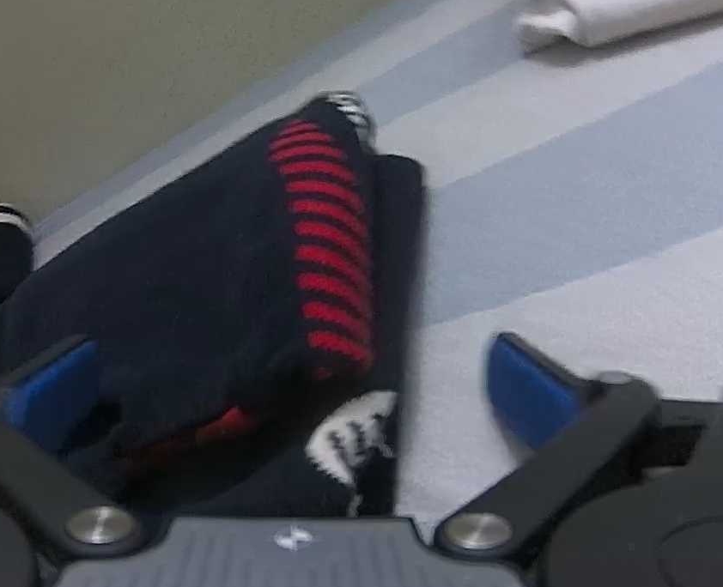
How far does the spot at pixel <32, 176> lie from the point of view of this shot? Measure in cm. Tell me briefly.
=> Approximately 49.3 centimeters.
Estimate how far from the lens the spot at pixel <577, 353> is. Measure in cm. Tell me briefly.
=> Its depth is about 17.3 centimeters.
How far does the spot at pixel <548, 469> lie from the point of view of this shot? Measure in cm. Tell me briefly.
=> I'd say 7.5 centimeters.
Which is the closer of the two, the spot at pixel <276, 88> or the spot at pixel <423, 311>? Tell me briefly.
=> Looks like the spot at pixel <423, 311>.
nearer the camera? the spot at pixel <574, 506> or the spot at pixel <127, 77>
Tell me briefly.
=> Closer: the spot at pixel <574, 506>
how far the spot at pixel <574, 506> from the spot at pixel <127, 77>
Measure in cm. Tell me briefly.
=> Close to 43.3 centimeters.
